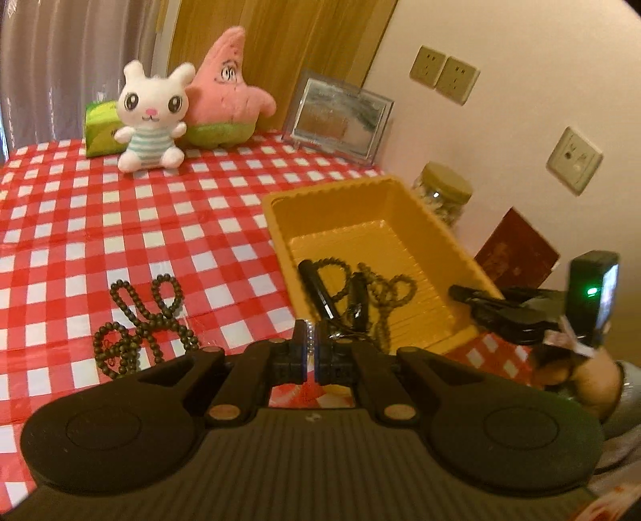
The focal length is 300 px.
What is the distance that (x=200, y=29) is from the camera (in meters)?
0.419

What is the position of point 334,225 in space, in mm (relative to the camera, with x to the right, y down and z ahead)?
(31, -40, 425)

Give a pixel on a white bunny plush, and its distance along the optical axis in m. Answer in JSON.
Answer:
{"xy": [151, 117], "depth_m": 0.371}

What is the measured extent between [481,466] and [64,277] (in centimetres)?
37.1

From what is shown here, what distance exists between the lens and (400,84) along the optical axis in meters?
0.607

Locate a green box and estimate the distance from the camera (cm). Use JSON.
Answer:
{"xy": [101, 129], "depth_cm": 37.5}

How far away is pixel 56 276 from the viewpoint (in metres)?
0.242

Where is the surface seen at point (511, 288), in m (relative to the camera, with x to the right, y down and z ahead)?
(0.214, 0.038, 0.269)

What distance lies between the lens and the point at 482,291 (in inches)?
10.94

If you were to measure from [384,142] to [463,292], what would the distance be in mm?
502

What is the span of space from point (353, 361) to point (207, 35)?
60.7 cm

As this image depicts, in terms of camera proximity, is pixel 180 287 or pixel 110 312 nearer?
pixel 110 312

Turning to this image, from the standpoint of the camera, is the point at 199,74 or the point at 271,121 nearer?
the point at 199,74

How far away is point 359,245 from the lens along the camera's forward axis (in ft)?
1.349

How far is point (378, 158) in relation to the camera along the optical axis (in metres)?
0.715

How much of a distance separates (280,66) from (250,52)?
0.078 meters

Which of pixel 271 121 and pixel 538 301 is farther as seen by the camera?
pixel 271 121

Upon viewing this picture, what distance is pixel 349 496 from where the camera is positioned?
0.121 ft

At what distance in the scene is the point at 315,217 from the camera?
16.05 inches

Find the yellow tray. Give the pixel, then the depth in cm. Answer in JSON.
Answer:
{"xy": [341, 188], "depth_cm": 39.6}

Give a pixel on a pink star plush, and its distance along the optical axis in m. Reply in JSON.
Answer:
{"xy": [223, 92], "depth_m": 0.450}
